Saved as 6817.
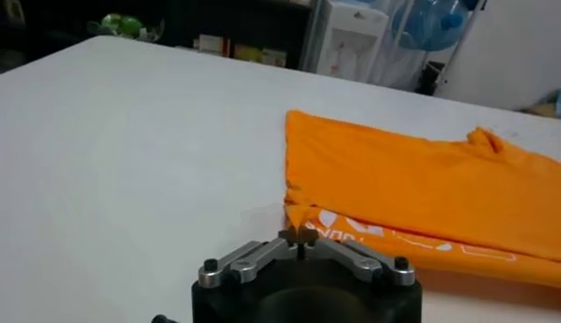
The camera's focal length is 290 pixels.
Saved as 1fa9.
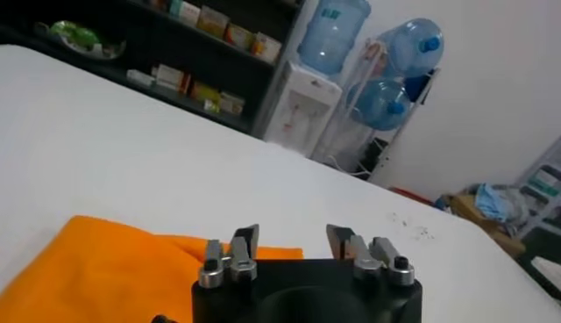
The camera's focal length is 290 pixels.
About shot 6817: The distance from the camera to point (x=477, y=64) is 188.6 centimeters.
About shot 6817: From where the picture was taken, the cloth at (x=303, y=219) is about 27.6 centimeters away.
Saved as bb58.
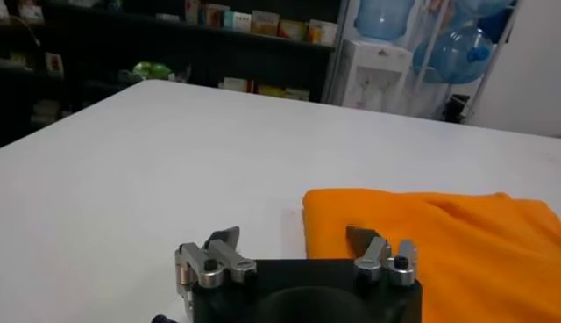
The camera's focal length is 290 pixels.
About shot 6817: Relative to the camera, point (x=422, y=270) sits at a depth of 26.6 centimeters.
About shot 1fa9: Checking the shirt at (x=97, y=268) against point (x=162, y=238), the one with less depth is the shirt at (x=97, y=268).
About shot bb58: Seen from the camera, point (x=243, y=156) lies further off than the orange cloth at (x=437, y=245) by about 12.3 centimeters.
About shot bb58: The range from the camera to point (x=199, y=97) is 57.6 centimeters.
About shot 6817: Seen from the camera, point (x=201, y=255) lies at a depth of 23.7 centimeters.
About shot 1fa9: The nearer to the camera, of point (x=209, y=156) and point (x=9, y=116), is point (x=9, y=116).
